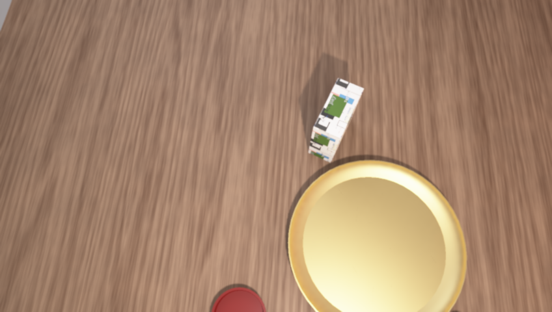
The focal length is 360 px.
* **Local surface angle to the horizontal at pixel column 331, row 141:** 90 degrees
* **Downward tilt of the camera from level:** 71 degrees
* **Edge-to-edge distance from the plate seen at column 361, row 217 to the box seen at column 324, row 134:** 14 mm
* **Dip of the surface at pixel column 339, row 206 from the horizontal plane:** 0 degrees
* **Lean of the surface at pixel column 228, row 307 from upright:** 90 degrees
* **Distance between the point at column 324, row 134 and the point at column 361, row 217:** 141 mm
